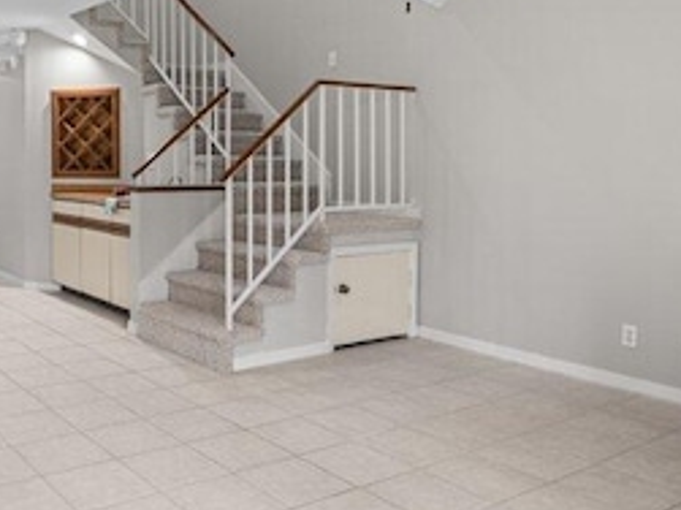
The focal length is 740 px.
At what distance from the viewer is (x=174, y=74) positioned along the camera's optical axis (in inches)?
263

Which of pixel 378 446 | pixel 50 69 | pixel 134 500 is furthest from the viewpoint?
pixel 50 69

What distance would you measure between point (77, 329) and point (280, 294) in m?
1.66

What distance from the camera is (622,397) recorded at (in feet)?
15.4

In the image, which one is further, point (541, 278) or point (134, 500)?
point (541, 278)

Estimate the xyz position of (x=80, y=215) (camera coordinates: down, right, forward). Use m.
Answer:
(-0.34, -2.34, 6.31)

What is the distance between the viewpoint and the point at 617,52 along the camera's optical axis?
182 inches

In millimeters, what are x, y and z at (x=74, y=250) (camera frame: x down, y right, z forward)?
(-18, -2405, 6365)

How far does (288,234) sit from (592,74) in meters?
1.99

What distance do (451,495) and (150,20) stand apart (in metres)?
5.36

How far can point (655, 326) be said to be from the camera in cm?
469

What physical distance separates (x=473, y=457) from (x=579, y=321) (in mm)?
1652

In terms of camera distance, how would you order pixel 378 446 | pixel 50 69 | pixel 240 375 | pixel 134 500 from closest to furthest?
pixel 134 500
pixel 378 446
pixel 240 375
pixel 50 69

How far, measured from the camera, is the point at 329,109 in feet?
20.1

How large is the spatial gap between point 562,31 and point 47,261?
4.75 meters

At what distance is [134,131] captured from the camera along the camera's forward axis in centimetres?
672

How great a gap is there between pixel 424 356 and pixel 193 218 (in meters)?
1.81

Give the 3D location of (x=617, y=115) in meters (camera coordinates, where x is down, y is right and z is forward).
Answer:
(-0.82, 1.45, 4.66)

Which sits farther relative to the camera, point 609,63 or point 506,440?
point 609,63

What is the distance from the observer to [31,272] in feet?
22.1

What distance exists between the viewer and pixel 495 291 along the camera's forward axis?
528 cm

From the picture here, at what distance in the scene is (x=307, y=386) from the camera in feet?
14.3
